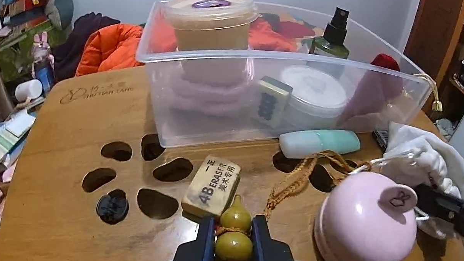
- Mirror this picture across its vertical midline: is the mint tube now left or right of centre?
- left
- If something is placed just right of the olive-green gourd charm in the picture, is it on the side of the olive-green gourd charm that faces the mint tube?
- yes
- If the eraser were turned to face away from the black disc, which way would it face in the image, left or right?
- right
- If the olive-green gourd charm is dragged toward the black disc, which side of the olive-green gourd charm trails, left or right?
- right
